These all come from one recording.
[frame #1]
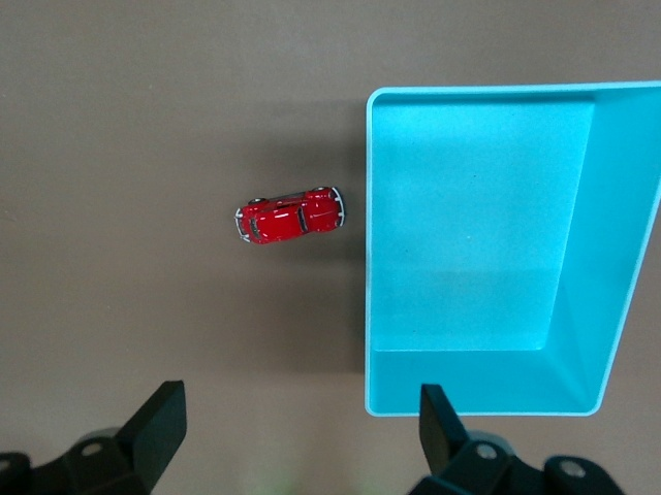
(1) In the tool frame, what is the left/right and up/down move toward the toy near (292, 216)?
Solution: 2.7 centimetres to the left and 6.5 centimetres up.
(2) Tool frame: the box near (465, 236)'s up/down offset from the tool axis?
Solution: You need 4.1 centimetres up.
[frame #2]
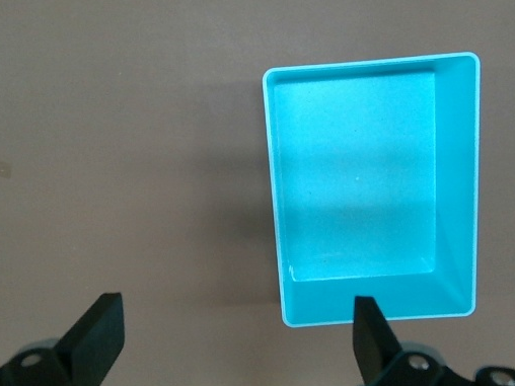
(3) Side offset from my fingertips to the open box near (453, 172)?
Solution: 25.2 centimetres to the right, roughly.
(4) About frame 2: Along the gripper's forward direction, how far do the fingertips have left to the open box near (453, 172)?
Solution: Around 33.7 centimetres to go.
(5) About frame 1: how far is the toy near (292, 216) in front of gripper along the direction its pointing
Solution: Approximately 24.9 centimetres.
